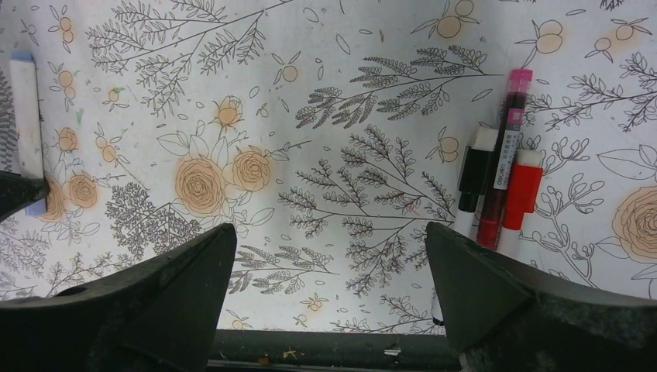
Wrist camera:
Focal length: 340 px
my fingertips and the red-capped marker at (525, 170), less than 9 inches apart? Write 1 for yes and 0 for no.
1
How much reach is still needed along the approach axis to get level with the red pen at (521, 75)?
Roughly 6.2 centimeters.
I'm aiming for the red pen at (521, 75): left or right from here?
My answer: right.
